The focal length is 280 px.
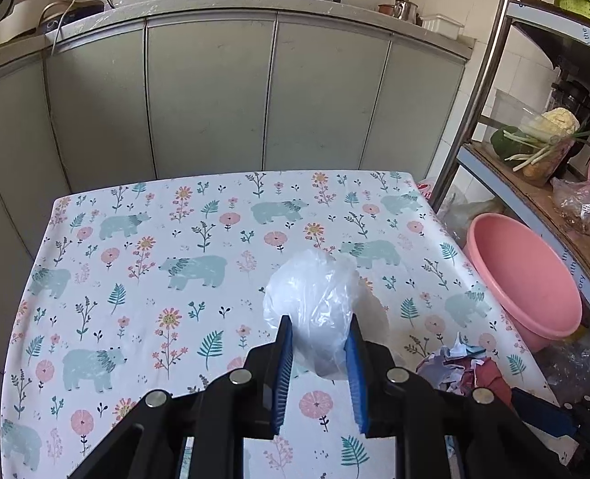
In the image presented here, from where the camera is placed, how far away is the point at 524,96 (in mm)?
624

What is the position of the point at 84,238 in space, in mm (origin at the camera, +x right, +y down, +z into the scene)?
(-242, -4, 256)

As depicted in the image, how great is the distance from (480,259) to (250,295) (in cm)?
25.4

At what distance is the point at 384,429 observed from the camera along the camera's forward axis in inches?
2.37

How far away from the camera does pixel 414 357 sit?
0.202m

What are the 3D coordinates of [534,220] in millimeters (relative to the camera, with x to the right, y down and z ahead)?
(444, -43, 385)

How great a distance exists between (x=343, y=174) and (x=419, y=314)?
0.217 m

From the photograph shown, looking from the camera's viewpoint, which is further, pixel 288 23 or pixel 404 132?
pixel 404 132

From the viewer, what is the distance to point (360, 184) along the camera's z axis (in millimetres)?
372

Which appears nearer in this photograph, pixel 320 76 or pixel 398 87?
pixel 320 76

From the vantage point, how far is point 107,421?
0.135 metres

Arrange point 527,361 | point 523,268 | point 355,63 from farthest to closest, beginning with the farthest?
1. point 355,63
2. point 523,268
3. point 527,361

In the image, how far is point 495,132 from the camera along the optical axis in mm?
464

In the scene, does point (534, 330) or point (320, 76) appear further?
point (320, 76)

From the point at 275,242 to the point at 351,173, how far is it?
16.9cm

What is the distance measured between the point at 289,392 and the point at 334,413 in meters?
0.035

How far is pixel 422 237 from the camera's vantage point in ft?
1.037

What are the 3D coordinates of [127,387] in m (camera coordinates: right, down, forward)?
(-0.126, 0.105, 0.159)

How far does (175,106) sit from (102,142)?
291 millimetres

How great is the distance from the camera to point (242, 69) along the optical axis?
0.750 metres

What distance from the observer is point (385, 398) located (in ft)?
0.222

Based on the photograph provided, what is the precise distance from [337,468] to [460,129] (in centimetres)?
67.7

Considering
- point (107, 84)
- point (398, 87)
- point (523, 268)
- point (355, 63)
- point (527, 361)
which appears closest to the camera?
point (527, 361)
